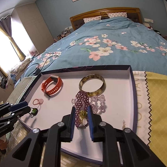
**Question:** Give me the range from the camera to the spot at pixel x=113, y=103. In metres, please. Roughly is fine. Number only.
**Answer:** 0.14

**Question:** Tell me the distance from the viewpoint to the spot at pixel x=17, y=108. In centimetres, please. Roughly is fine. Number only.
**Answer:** 15

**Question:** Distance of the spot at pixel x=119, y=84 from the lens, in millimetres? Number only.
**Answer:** 169

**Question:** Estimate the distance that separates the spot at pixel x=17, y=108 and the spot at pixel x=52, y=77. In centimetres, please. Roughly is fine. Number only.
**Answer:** 14

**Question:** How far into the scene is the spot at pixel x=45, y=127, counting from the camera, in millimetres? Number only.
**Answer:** 147

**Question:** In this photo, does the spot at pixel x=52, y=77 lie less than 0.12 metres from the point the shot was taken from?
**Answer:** No

